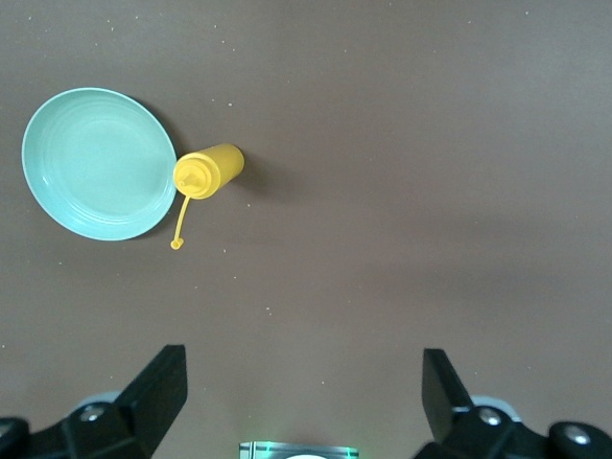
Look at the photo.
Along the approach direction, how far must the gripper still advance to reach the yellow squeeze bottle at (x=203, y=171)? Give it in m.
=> 0.241m
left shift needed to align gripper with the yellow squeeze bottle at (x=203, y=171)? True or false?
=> True
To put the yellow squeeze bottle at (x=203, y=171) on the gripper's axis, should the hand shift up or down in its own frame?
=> Up
